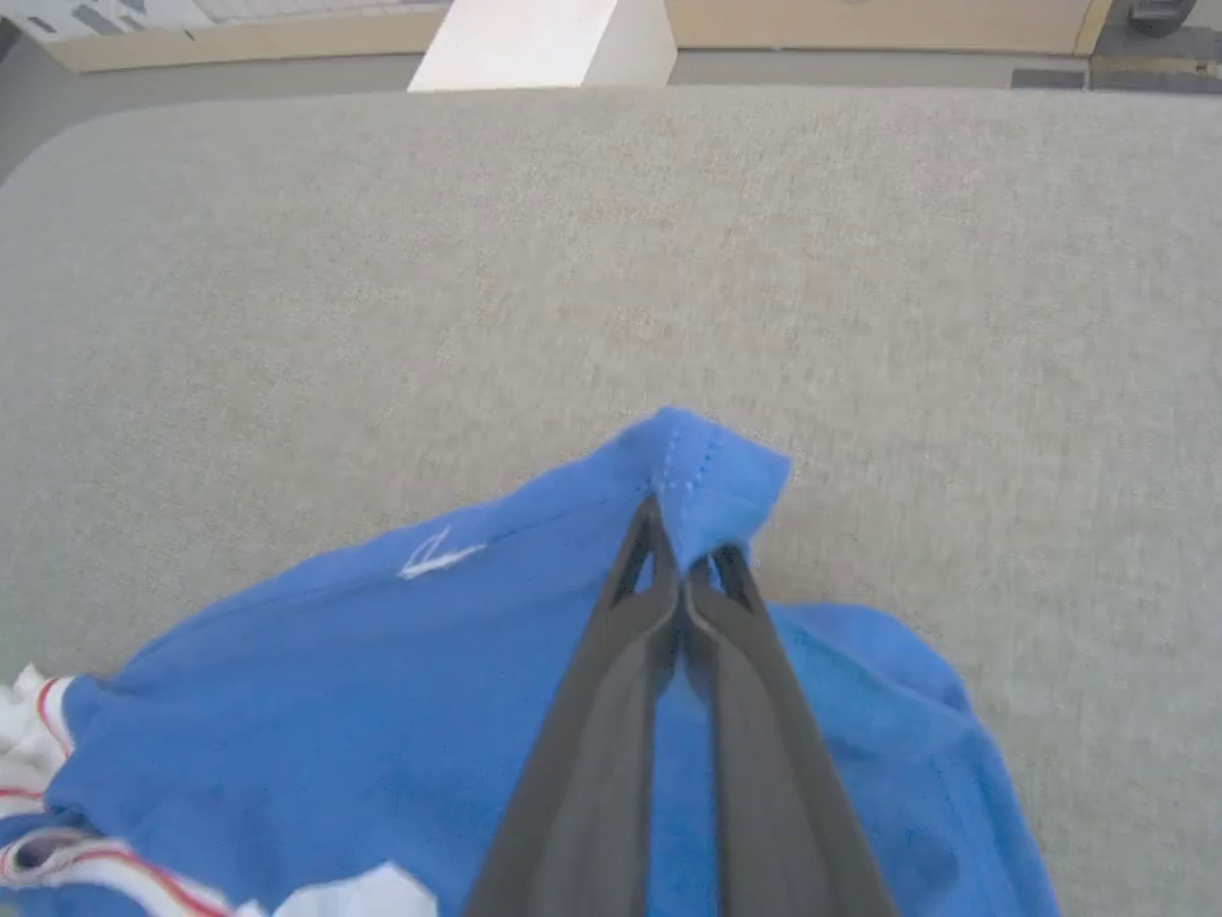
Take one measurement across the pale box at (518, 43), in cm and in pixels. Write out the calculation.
Real span ≈ 28.8 cm
Edge pixels: (429, 46), (674, 40)
Span in pixels = √((674 − 429)² + (46 − 40)²) = 245 px
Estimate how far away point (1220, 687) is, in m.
0.157
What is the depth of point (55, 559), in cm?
27.7
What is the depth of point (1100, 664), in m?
0.165
